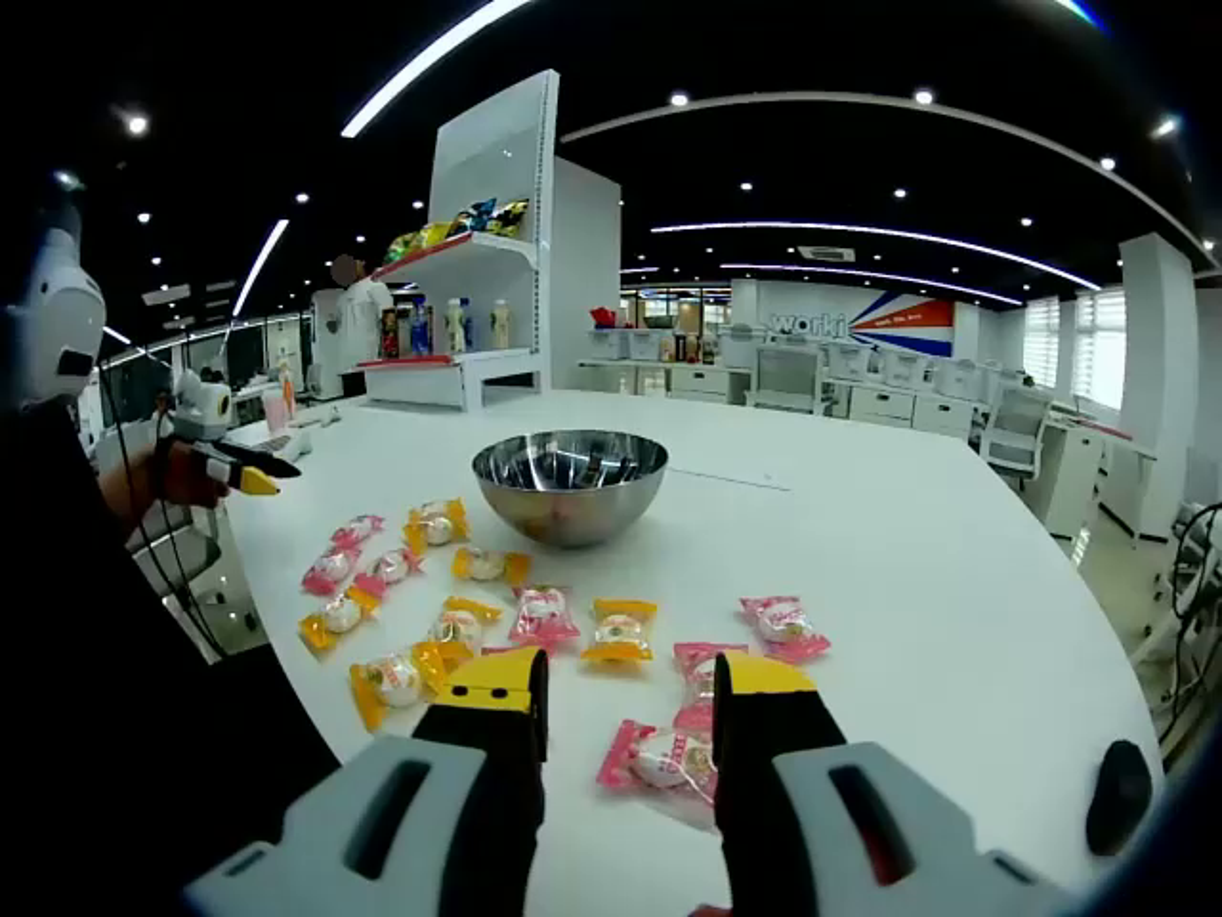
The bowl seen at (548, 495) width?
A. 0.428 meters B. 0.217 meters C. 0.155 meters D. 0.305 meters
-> C
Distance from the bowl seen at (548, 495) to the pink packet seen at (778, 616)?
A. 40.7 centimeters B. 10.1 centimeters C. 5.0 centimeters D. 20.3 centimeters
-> D
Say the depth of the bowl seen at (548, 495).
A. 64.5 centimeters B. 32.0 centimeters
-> B
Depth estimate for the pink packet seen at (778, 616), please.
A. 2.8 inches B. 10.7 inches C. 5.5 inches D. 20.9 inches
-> B
